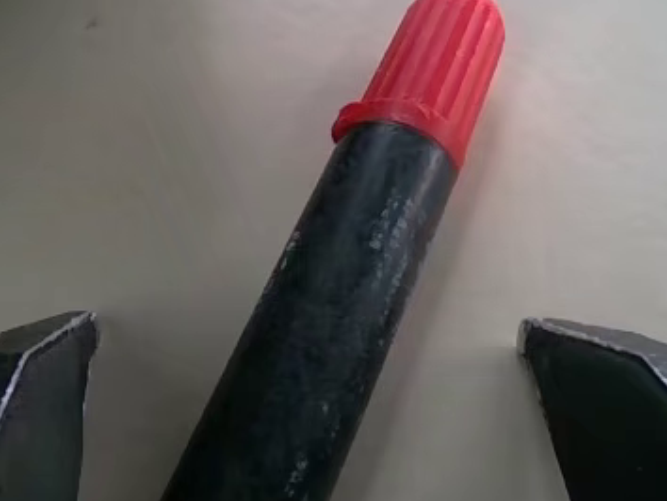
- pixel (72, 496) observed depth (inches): 3.2
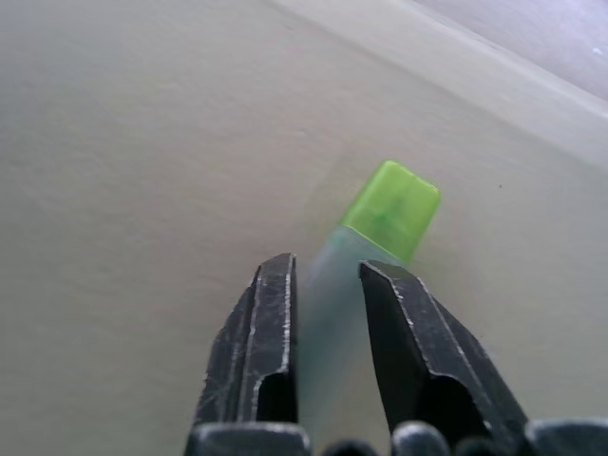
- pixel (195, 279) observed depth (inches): 4.2
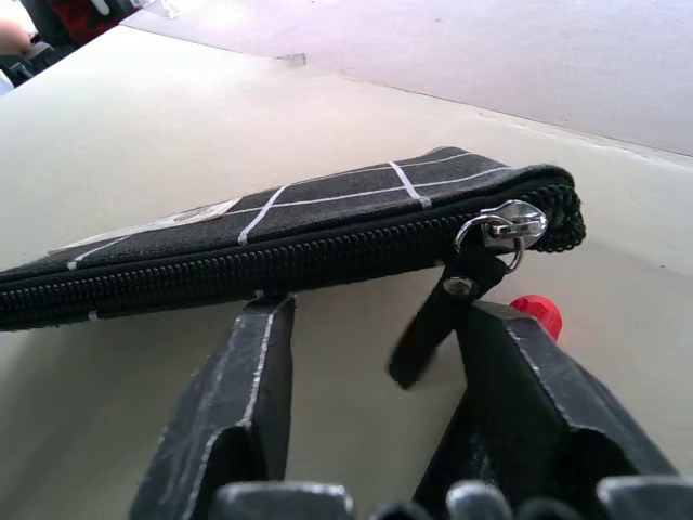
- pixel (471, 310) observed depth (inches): 3.7
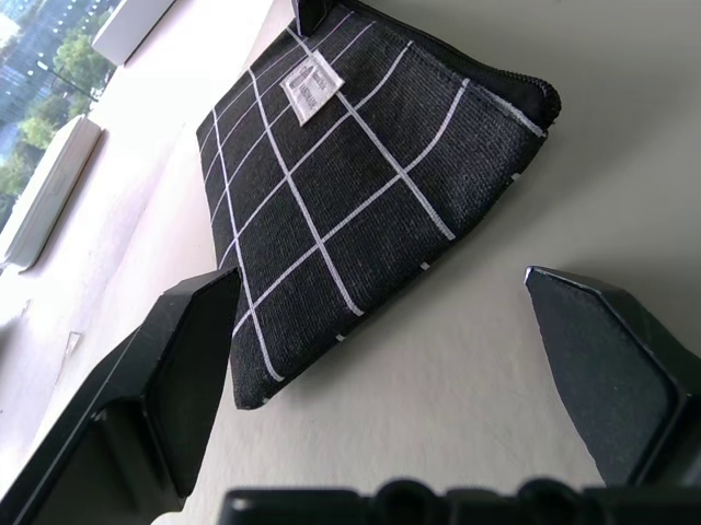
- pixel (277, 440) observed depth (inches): 5.4
